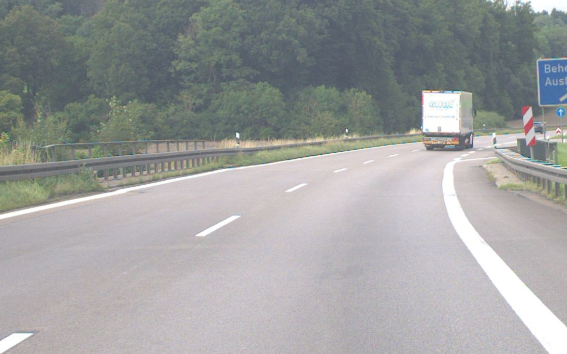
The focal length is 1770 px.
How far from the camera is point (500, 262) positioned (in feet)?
67.2

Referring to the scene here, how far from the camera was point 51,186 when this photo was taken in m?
35.2

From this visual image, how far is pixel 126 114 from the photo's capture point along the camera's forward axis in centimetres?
6839

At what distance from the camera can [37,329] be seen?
13.4 m

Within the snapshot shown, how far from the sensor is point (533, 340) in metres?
13.0

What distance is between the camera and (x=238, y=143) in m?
73.0

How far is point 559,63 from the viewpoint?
7555 centimetres

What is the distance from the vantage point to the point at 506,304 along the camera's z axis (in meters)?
15.6

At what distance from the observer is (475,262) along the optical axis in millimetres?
20532

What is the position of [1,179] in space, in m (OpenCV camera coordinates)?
(-5.18, 0.05, 32.86)
